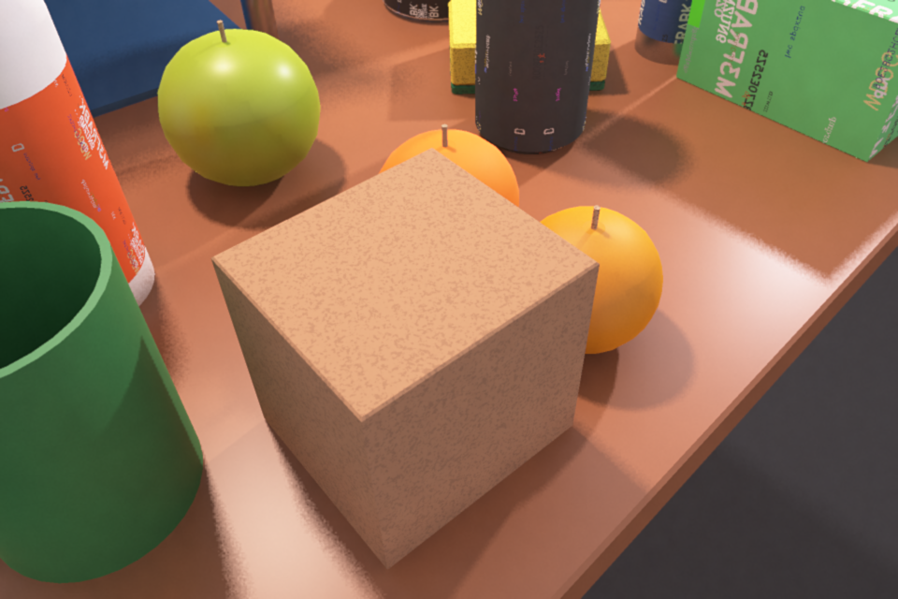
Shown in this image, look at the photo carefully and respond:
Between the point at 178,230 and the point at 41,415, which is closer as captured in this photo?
the point at 41,415

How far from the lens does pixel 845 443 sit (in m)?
1.289

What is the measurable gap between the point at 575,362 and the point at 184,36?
398mm

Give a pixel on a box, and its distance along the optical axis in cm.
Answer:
[412, 343], 21.9 cm

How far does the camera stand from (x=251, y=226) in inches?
15.50

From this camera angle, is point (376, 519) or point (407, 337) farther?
point (376, 519)

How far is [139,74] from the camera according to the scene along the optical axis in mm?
492

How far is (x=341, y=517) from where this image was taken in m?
0.280

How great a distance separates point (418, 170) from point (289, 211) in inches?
5.74

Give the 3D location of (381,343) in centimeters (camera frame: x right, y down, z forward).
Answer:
(-1.9, 1.3, 21.9)

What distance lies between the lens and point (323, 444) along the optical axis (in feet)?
0.816

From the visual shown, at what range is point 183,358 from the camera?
0.333m

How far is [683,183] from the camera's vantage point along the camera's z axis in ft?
1.349

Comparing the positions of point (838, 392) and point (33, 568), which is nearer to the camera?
point (33, 568)

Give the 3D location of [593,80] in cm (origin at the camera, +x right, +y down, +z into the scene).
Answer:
(8.9, -13.5, 47.3)

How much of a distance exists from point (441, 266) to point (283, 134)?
0.174 m

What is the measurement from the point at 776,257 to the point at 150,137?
35.3cm

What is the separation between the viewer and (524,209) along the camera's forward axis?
1.310 ft
